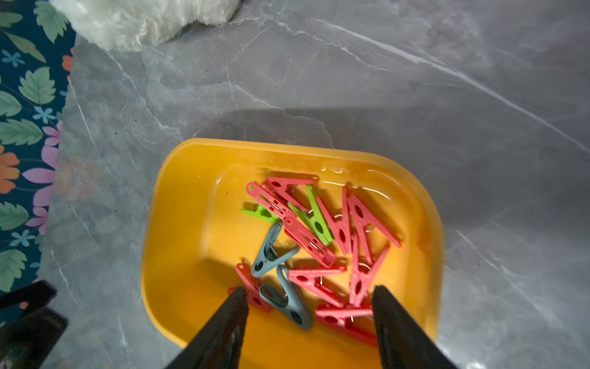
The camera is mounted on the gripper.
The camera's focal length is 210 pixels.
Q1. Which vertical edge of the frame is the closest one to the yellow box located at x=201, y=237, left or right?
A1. Left

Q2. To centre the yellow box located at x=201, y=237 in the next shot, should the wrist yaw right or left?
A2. Left

